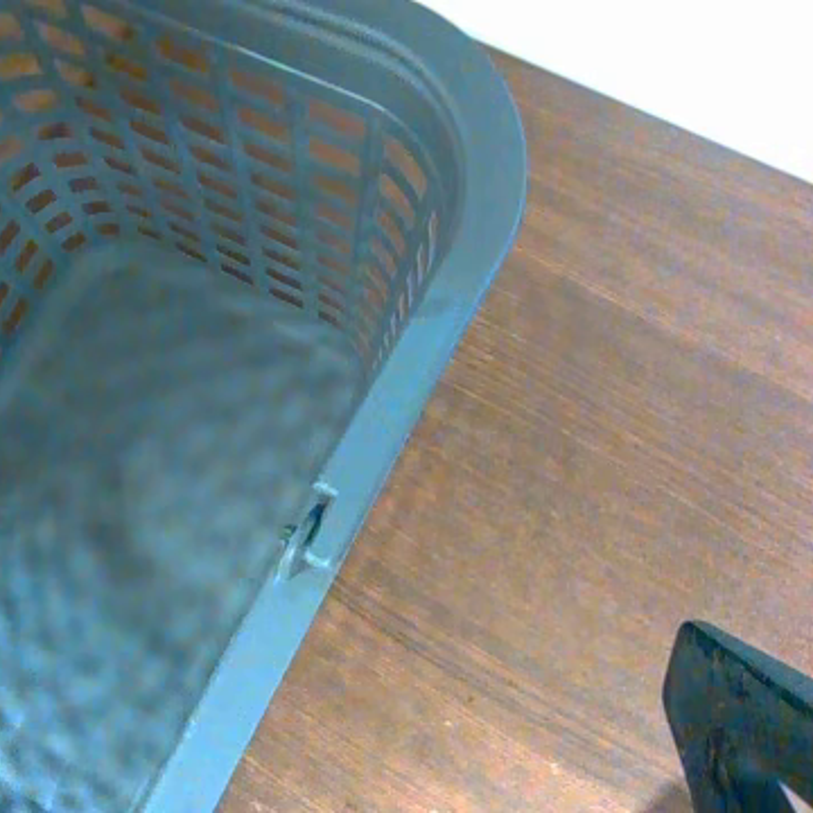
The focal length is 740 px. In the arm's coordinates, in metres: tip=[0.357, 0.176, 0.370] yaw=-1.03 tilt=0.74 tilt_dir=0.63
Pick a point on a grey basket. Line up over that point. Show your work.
Grey basket: pixel (46, 256)
Going straight down, the gripper lands at: (357, 628)
Error right in the image ≈ -0.201 m
Error up in the image ≈ 0.231 m
Image right, in the arm's axes = (cos(yaw), sin(yaw)) = (cos(-1.03), sin(-1.03)) = (0.515, -0.857)
Image up, in the arm's axes = (-sin(yaw), cos(yaw)) = (0.857, 0.515)
Move = error right * image right + error up * image up = -0.201 * (0.515, -0.857) + 0.231 * (0.857, 0.515) = (0.094, 0.291) m
New position = tip + move = (0.357, 0.176) + (0.094, 0.291) = (0.451, 0.467) m
Distance to move = sqrt(0.094^2 + 0.291^2) = 0.306 m
Lined up before the move (within 0.02 m)? 0.306 >= 0.02, so no
